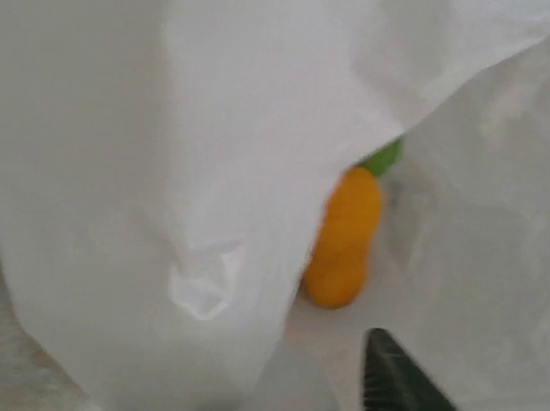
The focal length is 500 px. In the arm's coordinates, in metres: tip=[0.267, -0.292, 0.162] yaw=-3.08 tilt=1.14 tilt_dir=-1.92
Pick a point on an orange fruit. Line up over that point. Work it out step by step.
Orange fruit: at (342, 240)
Where the gripper would land: (39, 409)
Error right in the image ~ 0.129 m
Error up in the image ~ 0.091 m
Image right, in the arm's axes = (cos(yaw), sin(yaw)) = (cos(-3.08), sin(-3.08)) = (-0.998, -0.062)
Image up, in the arm's axes = (-sin(yaw), cos(yaw)) = (0.062, -0.998)
Move = error right * image right + error up * image up = 0.129 * (-0.998, -0.062) + 0.091 * (0.062, -0.998) = (-0.123, -0.099) m
Goal = tip + move = (0.267, -0.292) + (-0.123, -0.099) = (0.144, -0.391) m
Length of the move = sqrt((-0.123)**2 + (-0.099)**2) = 0.158 m
Lined up already (within 0.02 m)? 0.158 >= 0.02, so no
